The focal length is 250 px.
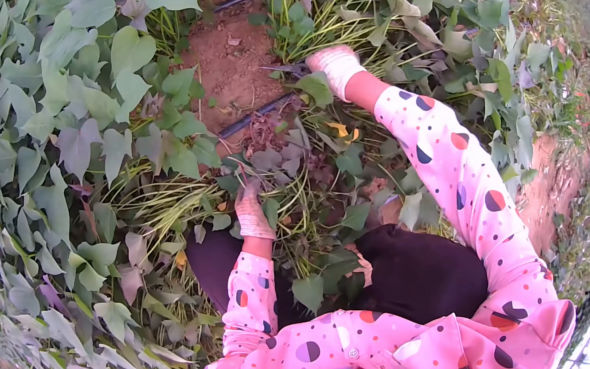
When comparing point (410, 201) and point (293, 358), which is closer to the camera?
point (293, 358)

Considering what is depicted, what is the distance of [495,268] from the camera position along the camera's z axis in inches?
6.56

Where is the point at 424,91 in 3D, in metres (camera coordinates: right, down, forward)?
(0.273, -0.191, 0.438)

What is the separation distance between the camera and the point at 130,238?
371 millimetres

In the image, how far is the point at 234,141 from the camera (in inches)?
21.33

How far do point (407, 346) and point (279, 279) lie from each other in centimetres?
37.7

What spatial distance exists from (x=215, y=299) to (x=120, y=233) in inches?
9.19

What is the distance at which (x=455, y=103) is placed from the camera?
1.518 feet

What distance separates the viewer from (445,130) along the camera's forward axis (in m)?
0.28

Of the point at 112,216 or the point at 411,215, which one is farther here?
the point at 411,215

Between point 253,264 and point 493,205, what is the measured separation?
1.258 ft

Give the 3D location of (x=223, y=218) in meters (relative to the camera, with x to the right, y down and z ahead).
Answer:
(-0.149, 0.074, 0.499)

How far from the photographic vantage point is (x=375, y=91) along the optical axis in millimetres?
351

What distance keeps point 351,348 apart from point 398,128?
298 mm

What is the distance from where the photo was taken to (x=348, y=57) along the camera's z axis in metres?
0.37

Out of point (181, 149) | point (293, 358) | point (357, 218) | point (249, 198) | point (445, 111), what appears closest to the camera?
point (293, 358)

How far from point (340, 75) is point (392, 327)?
14.43 inches

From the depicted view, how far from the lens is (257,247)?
0.44 meters

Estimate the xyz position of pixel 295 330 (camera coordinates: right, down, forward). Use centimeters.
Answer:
(0.0, 20.2, 29.6)

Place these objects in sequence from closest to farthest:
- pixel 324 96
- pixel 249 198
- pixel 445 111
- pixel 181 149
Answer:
pixel 445 111, pixel 181 149, pixel 324 96, pixel 249 198

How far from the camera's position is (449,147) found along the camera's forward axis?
0.895 ft

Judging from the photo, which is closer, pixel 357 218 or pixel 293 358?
pixel 293 358

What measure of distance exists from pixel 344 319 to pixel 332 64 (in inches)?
14.98
